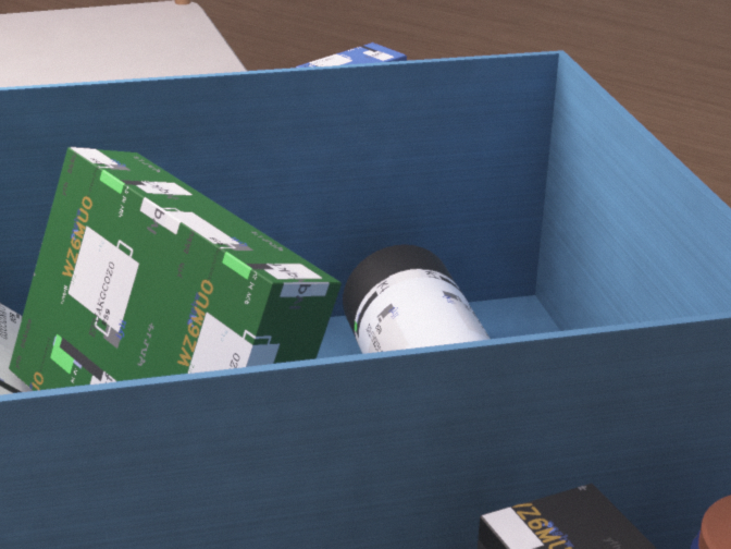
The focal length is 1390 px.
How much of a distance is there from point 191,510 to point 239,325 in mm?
126

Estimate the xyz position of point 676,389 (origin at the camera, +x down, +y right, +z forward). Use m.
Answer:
(0.062, 0.168, 0.754)

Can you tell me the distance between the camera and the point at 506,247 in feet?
3.804

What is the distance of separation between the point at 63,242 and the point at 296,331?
7.57 inches

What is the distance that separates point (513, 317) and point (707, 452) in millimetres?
386

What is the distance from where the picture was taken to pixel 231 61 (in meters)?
2.199

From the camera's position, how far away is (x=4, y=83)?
82.42 inches

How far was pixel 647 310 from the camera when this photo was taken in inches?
38.27

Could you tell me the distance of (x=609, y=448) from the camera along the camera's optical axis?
2.502ft

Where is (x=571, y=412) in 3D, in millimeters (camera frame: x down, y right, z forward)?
(73, 110, 743)

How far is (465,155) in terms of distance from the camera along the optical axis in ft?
3.633

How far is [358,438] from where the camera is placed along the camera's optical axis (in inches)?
28.21

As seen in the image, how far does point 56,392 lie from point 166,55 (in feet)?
5.301

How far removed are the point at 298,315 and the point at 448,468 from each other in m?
0.133

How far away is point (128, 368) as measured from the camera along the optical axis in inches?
34.05

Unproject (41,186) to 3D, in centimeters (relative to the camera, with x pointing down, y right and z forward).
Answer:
(-6.5, -23.9, 103.1)

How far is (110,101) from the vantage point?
101.3 centimetres

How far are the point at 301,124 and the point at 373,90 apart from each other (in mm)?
60
